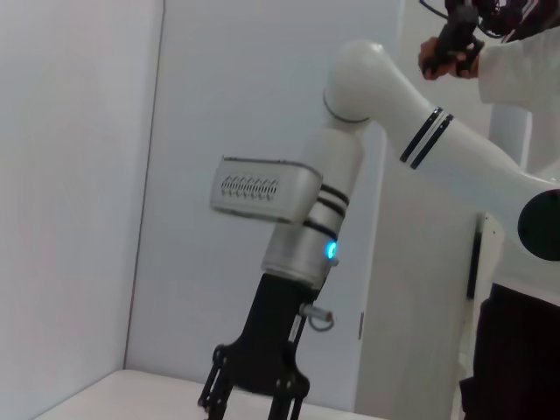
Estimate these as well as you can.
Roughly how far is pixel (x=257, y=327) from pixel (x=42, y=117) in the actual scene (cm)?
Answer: approximately 34.9 cm
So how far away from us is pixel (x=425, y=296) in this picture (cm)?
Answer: approximately 174.0 cm
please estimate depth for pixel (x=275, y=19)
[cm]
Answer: approximately 86.3 cm
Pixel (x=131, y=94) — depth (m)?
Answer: approximately 0.822 m
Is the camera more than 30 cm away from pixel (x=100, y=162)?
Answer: yes
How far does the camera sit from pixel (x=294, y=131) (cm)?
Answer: approximately 85.8 cm
